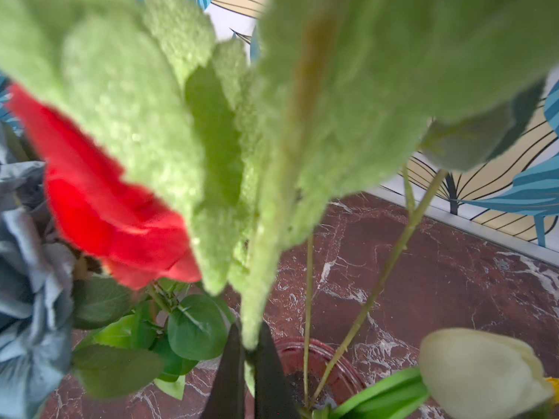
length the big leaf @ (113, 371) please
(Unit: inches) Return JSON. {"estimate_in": 1.8}
